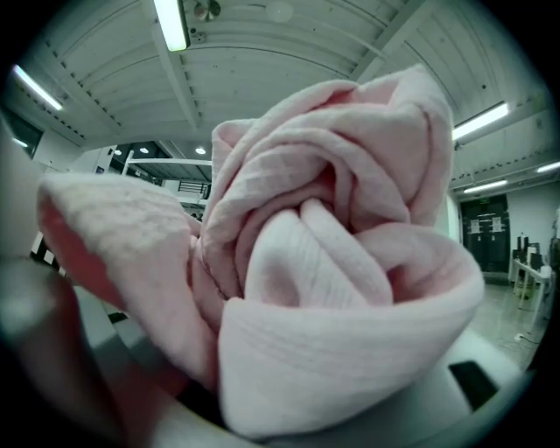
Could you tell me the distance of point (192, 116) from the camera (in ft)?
4.702

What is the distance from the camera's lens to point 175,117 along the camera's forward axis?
1.437 metres

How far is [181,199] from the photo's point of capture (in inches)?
44.75

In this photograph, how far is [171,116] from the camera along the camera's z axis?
1.403 m

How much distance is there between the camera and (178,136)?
1.716m

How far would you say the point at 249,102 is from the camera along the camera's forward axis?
4.634 ft

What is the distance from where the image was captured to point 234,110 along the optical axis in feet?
5.058
